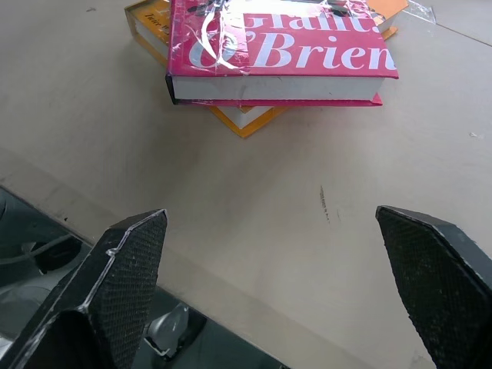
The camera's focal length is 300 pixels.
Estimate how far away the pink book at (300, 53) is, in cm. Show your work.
Physical span ≈ 14.8 cm
Endpoints: (169, 53), (388, 53)
Span in the image = 388 − 169 = 219 px
Depth = focal length × physical span / span in the image = 300 × 14.8 / 219 = 20.3 cm
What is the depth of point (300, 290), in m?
0.180
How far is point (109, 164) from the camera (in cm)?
21.2
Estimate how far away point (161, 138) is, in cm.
22.5
